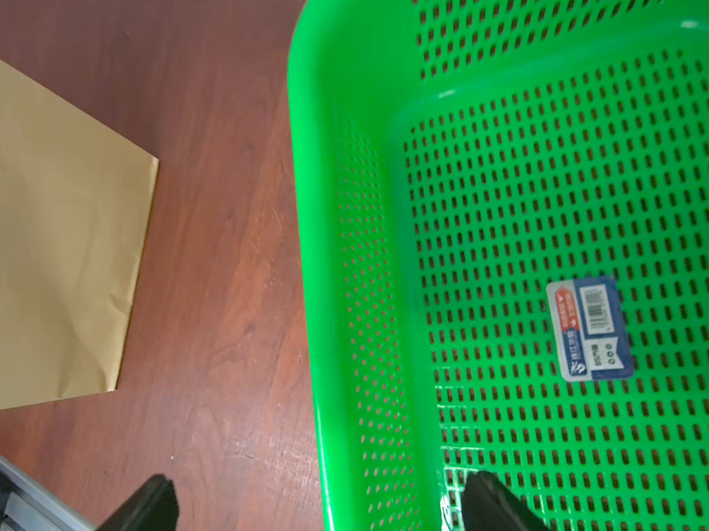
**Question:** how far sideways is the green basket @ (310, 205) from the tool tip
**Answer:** To be in line with the green basket @ (310, 205), the fingertips should slide 0.8 cm to the left.

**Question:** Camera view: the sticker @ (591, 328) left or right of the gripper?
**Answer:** The sticker @ (591, 328) lies to the gripper's right.

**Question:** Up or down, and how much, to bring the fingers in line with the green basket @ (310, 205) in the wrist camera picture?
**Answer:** To bring the jaws onto the green basket @ (310, 205) vertically in the wrist view, the gripper should travel 5.0 cm up.

